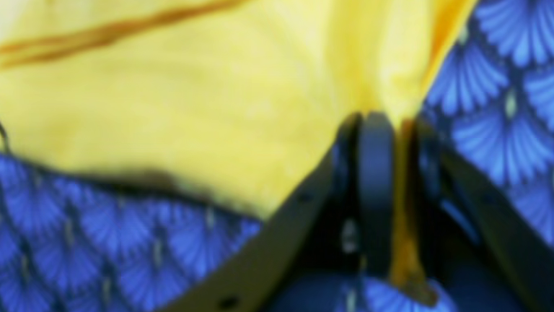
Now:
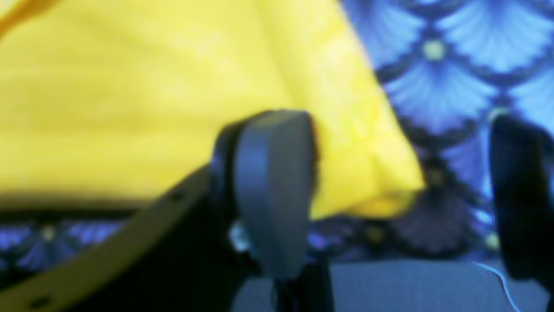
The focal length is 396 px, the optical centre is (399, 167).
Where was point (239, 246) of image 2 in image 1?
on the gripper
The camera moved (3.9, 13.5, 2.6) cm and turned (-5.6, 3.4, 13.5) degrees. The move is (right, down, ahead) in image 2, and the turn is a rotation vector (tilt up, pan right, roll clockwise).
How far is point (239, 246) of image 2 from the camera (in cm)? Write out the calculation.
Same point in image 1: it moves with the camera, so can't triangulate
Estimated depth ≈ 8.4 cm
